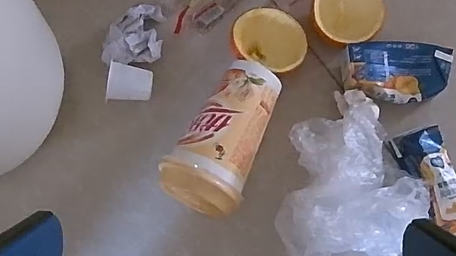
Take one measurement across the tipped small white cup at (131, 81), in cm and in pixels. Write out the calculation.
Actual span ≈ 4.9 cm
Edges: (106, 80), (152, 83)
Span in pixels = √((152 - 106)² + (83 - 80)²) = 46 px
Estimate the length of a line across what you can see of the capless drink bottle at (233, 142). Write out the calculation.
Actual span ≈ 6.6 cm
Edges: (197, 116), (254, 157)
Span in pixels = √((254 - 197)² + (157 - 116)²) = 70 px
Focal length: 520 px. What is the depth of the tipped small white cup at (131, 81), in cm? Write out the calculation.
Distance = focal length · actual span / span in pixels = 520 · 4.9 / 46 = 55.4 cm
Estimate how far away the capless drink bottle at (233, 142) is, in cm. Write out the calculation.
Distance = focal length · actual span / span in pixels = 520 · 6.6 / 70 = 49.0 cm
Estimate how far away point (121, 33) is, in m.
0.549
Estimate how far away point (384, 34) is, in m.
0.579
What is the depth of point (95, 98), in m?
0.564
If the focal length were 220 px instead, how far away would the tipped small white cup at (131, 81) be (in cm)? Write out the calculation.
Distance = focal length · actual span / span in pixels = 220 · 4.9 / 46 = 23.4 cm
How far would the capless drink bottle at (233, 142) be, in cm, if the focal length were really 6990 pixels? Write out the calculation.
Distance = focal length · actual span / span in pixels = 6990 · 6.6 / 70 = 659.1 cm
